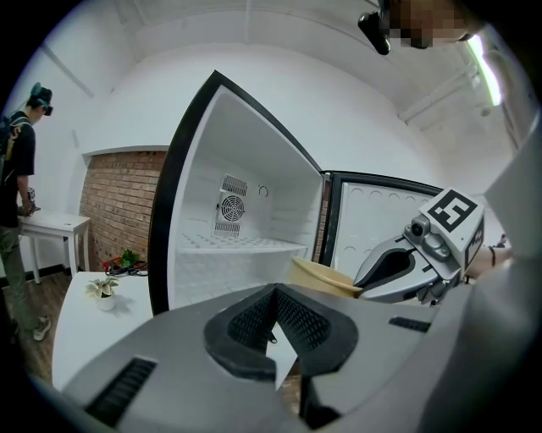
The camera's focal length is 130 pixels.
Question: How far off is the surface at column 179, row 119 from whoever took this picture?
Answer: 0.680 metres.

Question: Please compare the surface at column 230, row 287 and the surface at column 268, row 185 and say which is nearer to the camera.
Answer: The surface at column 230, row 287.

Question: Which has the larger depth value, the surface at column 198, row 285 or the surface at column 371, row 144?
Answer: The surface at column 371, row 144.

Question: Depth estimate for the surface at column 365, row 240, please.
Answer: 0.324 metres.

